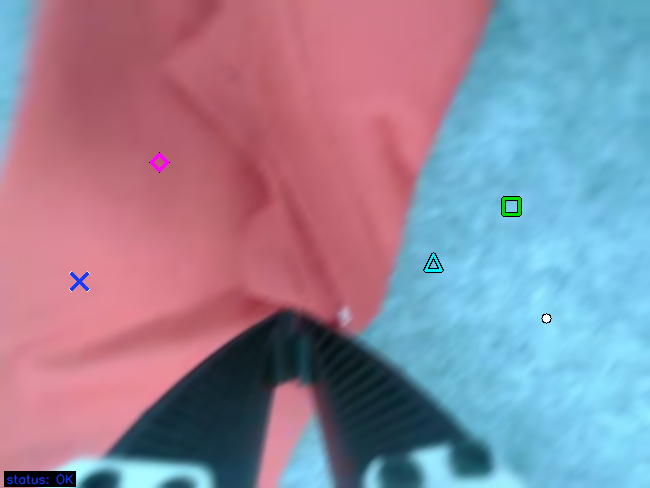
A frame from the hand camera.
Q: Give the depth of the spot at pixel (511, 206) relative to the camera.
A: 6.5 inches
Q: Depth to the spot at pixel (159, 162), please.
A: 6.6 inches
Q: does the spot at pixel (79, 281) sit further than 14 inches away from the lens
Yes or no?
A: No
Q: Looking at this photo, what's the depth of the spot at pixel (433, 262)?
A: 6.9 inches
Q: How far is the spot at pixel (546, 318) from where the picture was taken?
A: 7.0 inches
